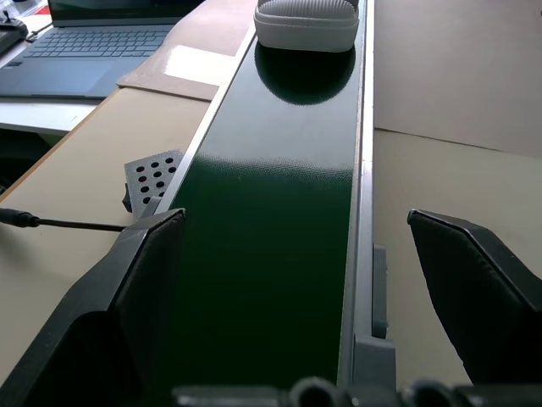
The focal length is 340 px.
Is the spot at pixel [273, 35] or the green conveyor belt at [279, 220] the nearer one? the green conveyor belt at [279, 220]
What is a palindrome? A palindrome is a word or phrase that reads the same forwards and backwards.
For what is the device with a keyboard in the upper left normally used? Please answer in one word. Computing
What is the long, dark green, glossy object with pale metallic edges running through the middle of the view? A conveyor belt
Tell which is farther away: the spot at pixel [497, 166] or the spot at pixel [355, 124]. the spot at pixel [497, 166]
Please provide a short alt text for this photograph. Gripper's view over a tabletop workspace
